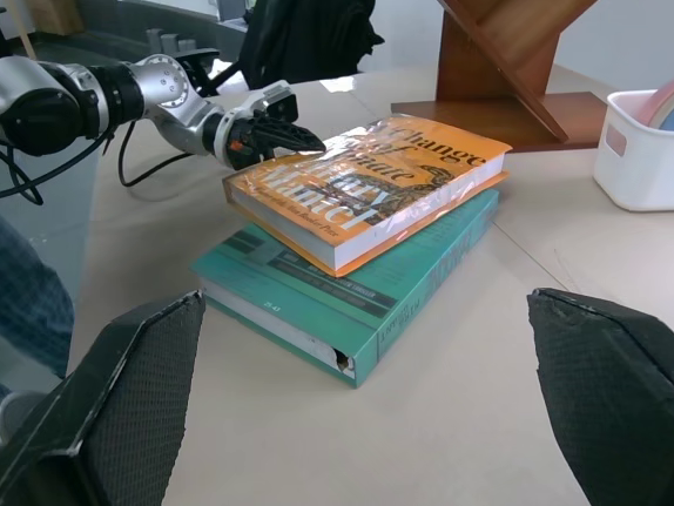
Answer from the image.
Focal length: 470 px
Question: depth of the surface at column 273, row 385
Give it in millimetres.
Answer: 320 mm

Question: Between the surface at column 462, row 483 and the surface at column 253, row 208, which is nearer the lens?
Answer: The surface at column 462, row 483

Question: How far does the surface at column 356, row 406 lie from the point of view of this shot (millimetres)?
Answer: 303 mm

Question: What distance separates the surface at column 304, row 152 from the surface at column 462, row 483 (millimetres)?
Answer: 330 mm

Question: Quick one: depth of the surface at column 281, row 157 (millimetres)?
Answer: 462 mm

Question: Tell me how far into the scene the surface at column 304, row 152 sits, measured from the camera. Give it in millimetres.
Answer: 473 mm

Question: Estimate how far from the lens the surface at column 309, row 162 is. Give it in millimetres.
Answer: 453 mm

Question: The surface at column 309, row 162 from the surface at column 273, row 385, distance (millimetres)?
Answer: 224 mm

